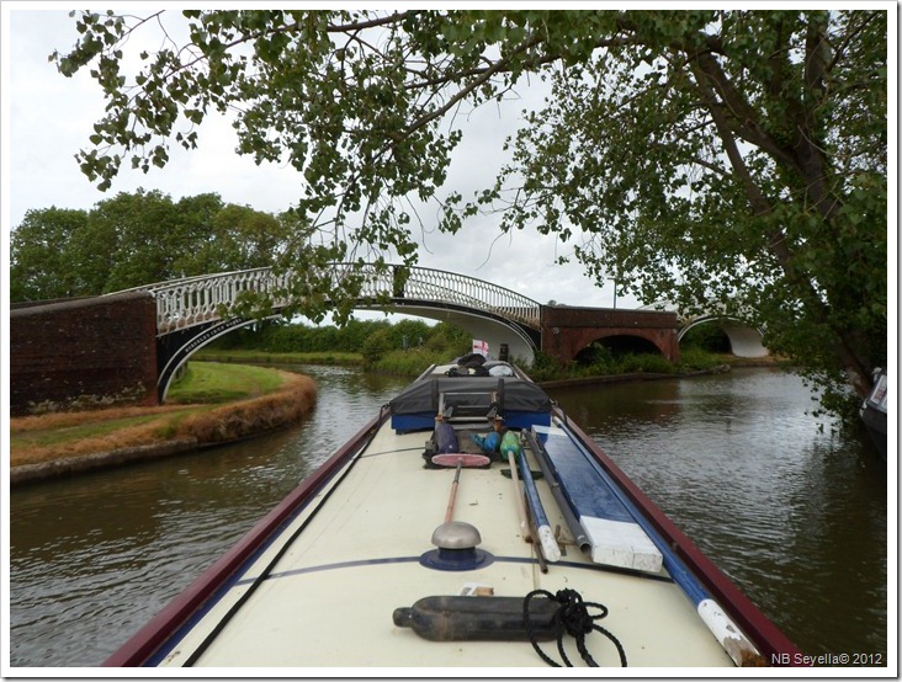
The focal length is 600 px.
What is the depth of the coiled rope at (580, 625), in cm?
202.9
